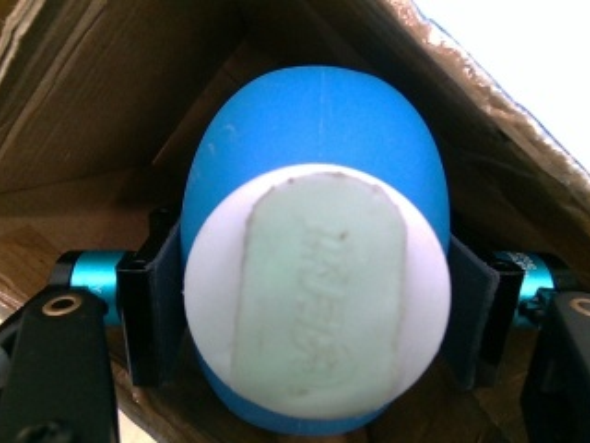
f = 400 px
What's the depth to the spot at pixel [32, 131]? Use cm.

about 9.6 cm

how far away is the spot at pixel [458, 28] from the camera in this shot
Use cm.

about 22.4 cm

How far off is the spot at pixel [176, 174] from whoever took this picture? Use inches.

about 9.3 in

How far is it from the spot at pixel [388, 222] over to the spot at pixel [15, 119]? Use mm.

about 84 mm

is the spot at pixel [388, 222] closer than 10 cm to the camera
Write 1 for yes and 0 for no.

1

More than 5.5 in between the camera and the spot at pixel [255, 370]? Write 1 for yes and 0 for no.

0

